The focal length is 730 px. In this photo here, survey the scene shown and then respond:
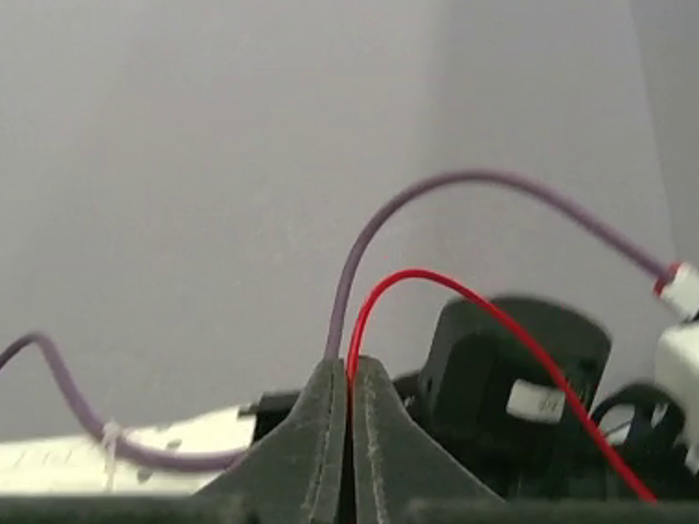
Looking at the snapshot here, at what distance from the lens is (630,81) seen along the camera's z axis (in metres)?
0.776

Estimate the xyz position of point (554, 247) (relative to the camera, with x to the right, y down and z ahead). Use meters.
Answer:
(0.230, -0.016, 0.809)

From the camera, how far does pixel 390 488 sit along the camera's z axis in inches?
3.20

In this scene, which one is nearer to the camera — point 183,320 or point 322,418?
point 322,418

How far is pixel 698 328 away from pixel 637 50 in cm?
53.2

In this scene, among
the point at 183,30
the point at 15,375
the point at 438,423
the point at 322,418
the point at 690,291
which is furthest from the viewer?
the point at 15,375

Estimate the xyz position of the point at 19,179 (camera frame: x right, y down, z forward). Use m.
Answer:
(-0.295, -0.074, 0.648)

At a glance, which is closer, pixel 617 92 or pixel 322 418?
pixel 322 418

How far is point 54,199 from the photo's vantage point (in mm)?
659

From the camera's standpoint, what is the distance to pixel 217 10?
0.652 m

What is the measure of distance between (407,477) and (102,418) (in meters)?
0.699

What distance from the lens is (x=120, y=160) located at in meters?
0.665

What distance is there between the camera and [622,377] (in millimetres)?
890

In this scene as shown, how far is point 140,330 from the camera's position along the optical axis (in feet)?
2.328

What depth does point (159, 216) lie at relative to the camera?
0.686 metres

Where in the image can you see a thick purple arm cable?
[475, 177]

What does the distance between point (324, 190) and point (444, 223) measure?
0.444 ft

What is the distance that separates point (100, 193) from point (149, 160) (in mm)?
55
